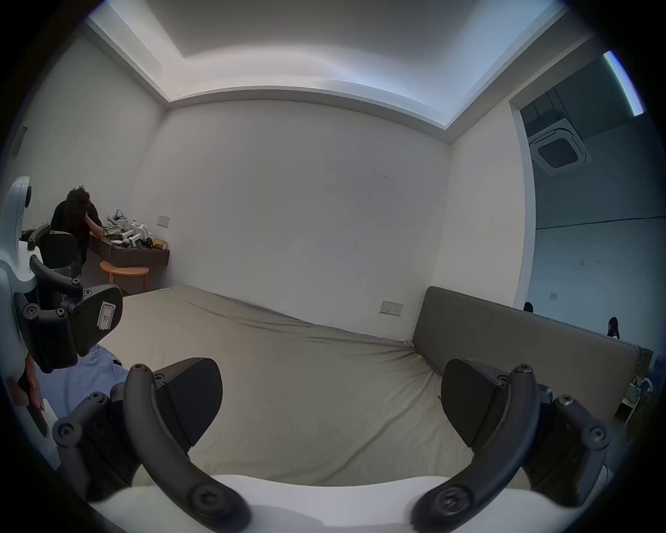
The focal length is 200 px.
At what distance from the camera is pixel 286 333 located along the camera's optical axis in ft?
3.736

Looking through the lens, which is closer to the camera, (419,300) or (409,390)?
(409,390)

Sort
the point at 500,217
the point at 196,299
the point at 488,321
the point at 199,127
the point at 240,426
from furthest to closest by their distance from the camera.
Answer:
the point at 199,127
the point at 196,299
the point at 500,217
the point at 488,321
the point at 240,426

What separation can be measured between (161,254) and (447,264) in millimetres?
2341

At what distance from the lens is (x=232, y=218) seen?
140.0cm

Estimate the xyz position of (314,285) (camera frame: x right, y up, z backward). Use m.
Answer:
(-0.140, -0.133, -1.438)

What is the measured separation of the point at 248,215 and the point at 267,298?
0.655 metres

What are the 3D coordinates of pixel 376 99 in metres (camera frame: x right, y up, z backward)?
(0.380, 1.462, -1.290)

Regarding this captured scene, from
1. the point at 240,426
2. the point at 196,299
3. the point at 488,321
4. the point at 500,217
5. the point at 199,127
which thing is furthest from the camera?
the point at 199,127

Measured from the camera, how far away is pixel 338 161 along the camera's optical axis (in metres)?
1.403

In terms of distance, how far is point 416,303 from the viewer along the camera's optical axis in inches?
57.57

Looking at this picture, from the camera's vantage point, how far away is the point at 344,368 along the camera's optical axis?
0.901 meters

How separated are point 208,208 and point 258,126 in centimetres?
83.7

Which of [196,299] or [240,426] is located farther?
[196,299]

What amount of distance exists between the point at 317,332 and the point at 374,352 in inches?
15.67

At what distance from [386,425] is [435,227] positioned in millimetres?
1416

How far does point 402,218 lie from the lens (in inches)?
56.41

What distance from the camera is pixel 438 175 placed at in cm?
142.2

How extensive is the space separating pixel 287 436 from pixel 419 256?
4.682 ft

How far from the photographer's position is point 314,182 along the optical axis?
4.613ft

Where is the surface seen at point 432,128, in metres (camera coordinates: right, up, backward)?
(0.876, 1.220, -1.313)

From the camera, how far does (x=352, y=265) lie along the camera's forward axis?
4.723ft
